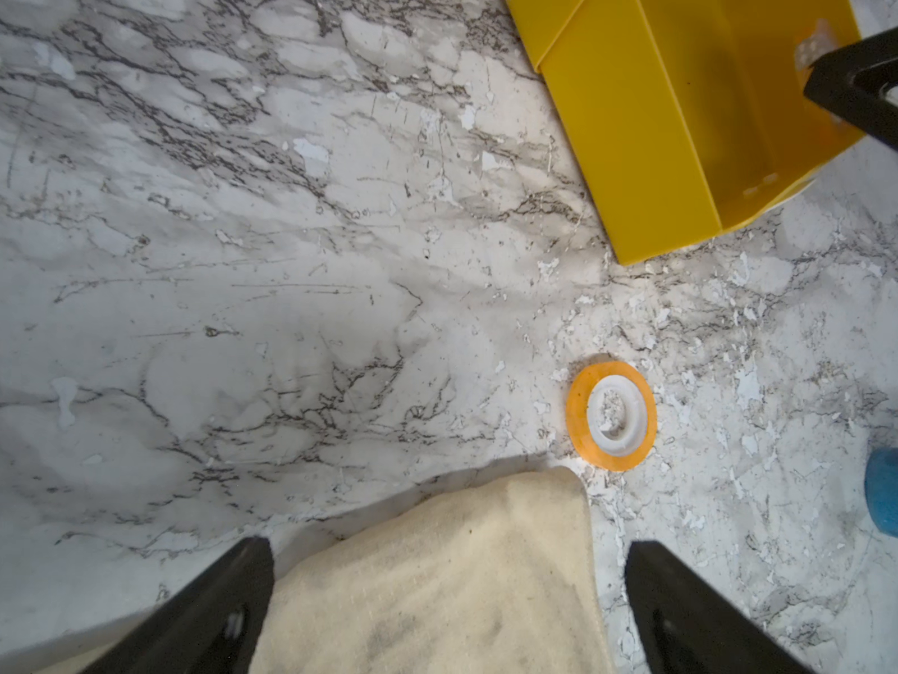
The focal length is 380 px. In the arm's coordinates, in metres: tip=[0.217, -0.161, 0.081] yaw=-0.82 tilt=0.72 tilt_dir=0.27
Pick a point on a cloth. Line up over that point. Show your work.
Cloth: at (428, 583)
Where the gripper would land: (383, 496)
Error right in the image ≈ 0.018 m
Error up in the image ≈ -0.032 m
Image right, in the arm's axes = (cos(yaw), sin(yaw)) = (cos(-0.82), sin(-0.82)) = (0.682, -0.731)
Image up, in the arm's axes = (-sin(yaw), cos(yaw)) = (0.731, 0.682)
Move = error right · image right + error up · image up = 0.018 · (0.682, -0.731) + (-0.032) · (0.731, 0.682) = (-0.011, -0.035) m
New position = tip + move = (0.217, -0.161) + (-0.011, -0.035) = (0.206, -0.196) m
Distance to move = √((-0.011)² + (-0.035)²) = 0.037 m
Lined up to begin with (within 0.02 m)? 0.037 ≥ 0.02, so no
